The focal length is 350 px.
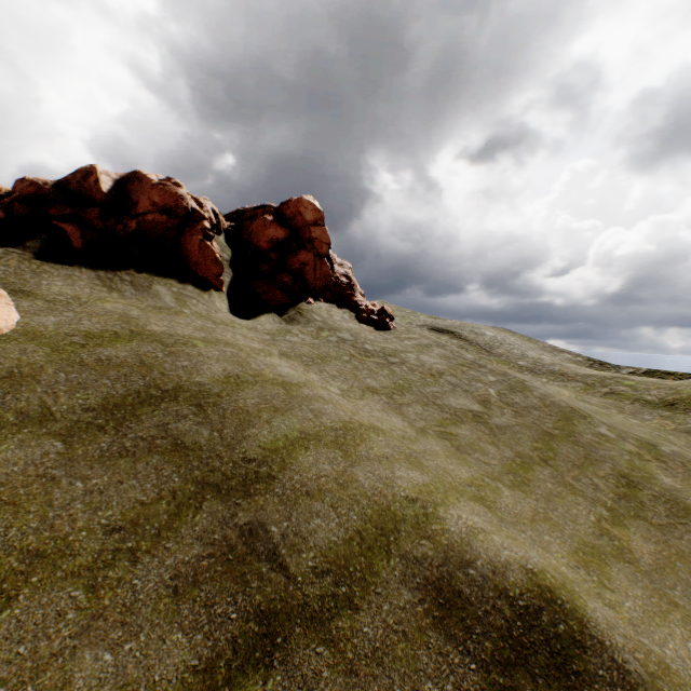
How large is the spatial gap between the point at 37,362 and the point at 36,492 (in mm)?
4086

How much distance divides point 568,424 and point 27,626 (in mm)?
20597

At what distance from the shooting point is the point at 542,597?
7.06m

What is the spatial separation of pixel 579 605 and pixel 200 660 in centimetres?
739

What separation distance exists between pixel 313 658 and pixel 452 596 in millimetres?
2951

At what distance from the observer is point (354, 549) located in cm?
750

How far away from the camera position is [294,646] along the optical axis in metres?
5.88

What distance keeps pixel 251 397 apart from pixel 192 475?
315cm

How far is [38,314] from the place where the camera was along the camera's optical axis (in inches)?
448

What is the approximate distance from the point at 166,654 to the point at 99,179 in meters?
20.8

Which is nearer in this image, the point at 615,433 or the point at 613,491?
the point at 613,491

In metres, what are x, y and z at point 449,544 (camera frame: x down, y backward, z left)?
(4.55, -7.89, -2.38)

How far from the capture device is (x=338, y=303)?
93.8 ft

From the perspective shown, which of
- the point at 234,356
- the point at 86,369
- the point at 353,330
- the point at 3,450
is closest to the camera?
the point at 3,450

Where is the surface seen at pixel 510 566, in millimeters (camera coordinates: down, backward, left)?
(4783, -7484, -3567)

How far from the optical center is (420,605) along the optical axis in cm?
682

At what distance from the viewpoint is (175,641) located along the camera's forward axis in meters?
5.78

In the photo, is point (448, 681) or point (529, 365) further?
point (529, 365)

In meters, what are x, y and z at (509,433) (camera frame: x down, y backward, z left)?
(4.08, -16.02, -7.58)

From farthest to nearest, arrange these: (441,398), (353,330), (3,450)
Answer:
(353,330) > (441,398) > (3,450)

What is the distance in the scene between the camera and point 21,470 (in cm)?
727

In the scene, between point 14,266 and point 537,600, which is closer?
point 537,600

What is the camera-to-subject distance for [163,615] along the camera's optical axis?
19.8ft
